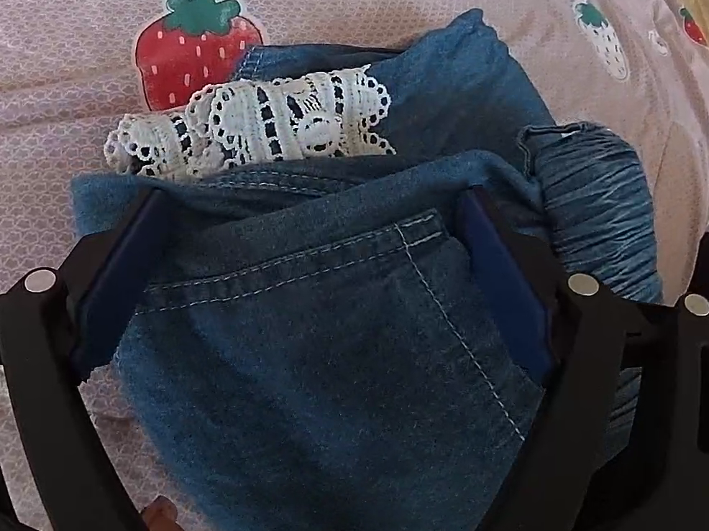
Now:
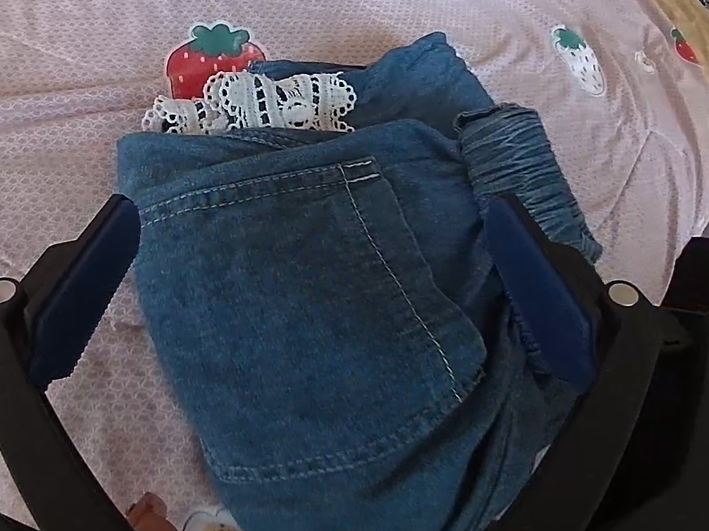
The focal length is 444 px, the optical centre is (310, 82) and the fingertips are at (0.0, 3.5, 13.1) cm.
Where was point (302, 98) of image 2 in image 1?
[322, 110]
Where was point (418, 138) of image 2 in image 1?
[488, 177]
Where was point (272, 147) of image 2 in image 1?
[294, 195]
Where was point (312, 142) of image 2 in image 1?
[347, 182]
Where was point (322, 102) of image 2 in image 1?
[348, 111]
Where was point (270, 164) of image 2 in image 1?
[301, 233]
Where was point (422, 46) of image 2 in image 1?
[461, 28]
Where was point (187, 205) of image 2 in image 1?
[202, 296]
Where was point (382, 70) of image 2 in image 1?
[420, 60]
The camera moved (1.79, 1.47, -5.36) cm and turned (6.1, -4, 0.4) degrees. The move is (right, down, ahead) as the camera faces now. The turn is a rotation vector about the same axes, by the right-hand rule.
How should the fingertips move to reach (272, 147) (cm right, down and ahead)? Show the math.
Match in image 1: (294, 195)
Lens distortion: small
With the camera's turn undone = (294, 195) rotated by (-6.1, 4, -0.4) degrees = (326, 247)
Shift in y = 247 − 147 = 100 px
Pixels from centre = 247 − 82 = 165 px
Depth = (focal length × move down − pixels from centre × move ahead) / shift = (444 × 1.47 − 165 × (-5.36)) / 100 = (652.68 − (-884.4)) / 100 = 1537.08 / 100 = 15.4 cm
Right of the camera = (x − centre x) × depth / focal length = (272 − 310) × 15.4 / 444 = -1.3 cm
Down from the camera = (y − centre y) × depth / focal length = (147 − 82) × 15.4 / 444 = 2.3 cm
Offset = (right, down, depth) − fingertips = (-1.3, 2.3, 15.4) − (0.0, 3.5, 13.1) = (-1.3, -1.2, 2.3) cm
Between the fingers? no
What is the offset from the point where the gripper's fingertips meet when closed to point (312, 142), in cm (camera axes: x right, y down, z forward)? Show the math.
Match in image 1: (347, 182)
Lens distortion: small
With the camera's turn undone = (347, 182) rotated by (-6.1, 4, -0.4) degrees = (381, 234)
Shift in y = 234 − 142 = 92 px
Pixels from centre = 234 − 82 = 152 px
Depth = (focal length × move down − pixels from centre × move ahead) / shift = (444 × 1.47 − 152 × (-5.36)) / 92 = (652.68 − (-814.72)) / 92 = 1467.4 / 92 = 16.0 cm
Right of the camera = (x − centre x) × depth / focal length = (312 − 310) × 16.0 / 444 = 0.1 cm
Down from the camera = (y − centre y) × depth / focal length = (142 − 82) × 16.0 / 444 = 2.2 cm
Offset = (right, down, depth) − fingertips = (0.1, 2.2, 16.0) − (0.0, 3.5, 13.1) = (0.1, -1.3, 2.9) cm
Between the fingers? no
